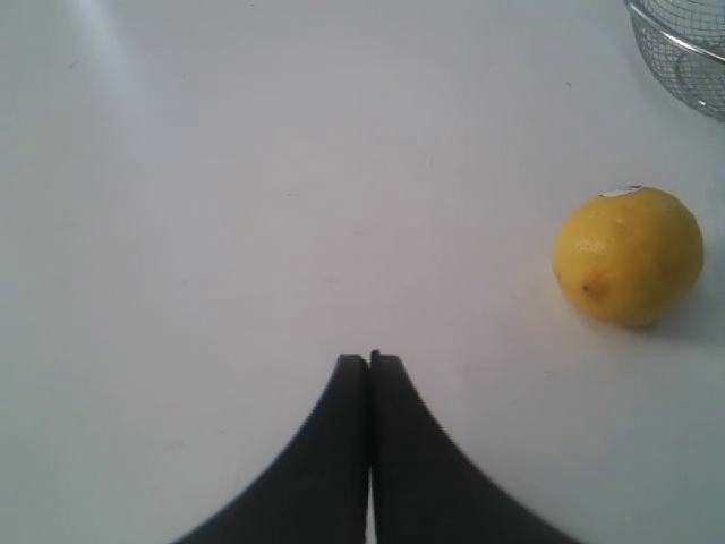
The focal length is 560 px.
How distant is the lemon seen at (628, 254) from the spot at (131, 410)?
21.0 centimetres
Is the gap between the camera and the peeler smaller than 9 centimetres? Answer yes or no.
Not in view
